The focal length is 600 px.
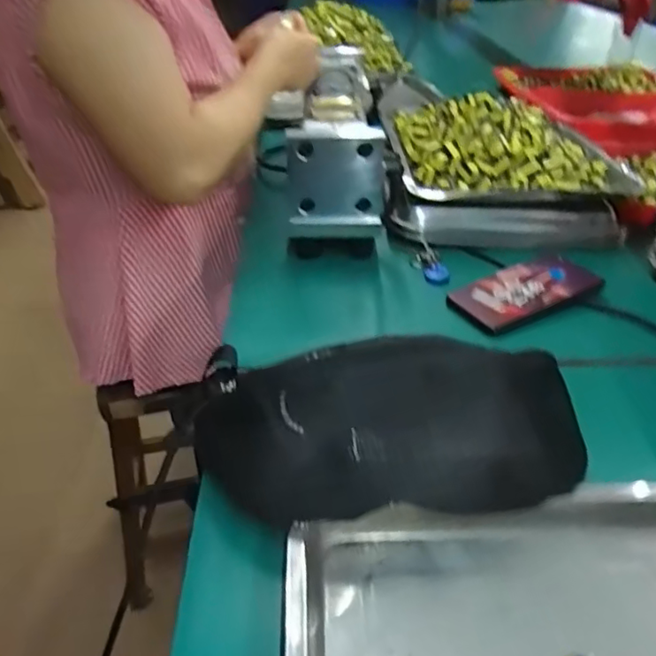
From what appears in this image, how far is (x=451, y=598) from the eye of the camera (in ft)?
1.122

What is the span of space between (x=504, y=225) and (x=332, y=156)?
23.6cm

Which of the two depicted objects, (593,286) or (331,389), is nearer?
(331,389)

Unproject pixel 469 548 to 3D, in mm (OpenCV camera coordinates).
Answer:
(86, 135, 364)

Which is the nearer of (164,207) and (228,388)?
(228,388)

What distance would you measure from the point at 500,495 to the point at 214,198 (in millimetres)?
623

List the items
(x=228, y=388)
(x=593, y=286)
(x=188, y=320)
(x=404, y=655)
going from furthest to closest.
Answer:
1. (x=188, y=320)
2. (x=593, y=286)
3. (x=228, y=388)
4. (x=404, y=655)

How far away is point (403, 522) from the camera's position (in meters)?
0.369

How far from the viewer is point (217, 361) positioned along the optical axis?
1.645ft

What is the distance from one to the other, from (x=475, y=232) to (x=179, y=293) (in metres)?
0.393

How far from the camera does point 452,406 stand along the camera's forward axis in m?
0.391

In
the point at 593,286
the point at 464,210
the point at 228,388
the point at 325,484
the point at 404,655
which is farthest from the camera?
the point at 464,210

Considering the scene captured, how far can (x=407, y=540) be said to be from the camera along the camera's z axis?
37.1 centimetres

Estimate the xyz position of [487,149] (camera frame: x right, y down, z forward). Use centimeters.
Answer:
(20.2, -22.5, 75.4)

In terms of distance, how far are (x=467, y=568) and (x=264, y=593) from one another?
0.399 feet

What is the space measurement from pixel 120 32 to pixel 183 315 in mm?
348

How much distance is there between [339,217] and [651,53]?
1.458 metres

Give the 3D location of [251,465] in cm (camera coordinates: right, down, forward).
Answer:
(-5.2, 9.3, 40.3)

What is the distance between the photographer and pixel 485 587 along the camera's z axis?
34.7 centimetres

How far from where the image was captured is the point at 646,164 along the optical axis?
0.900 metres

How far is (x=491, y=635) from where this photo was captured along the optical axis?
1.078ft

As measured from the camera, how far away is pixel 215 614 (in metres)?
0.348

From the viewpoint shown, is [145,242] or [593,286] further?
[145,242]
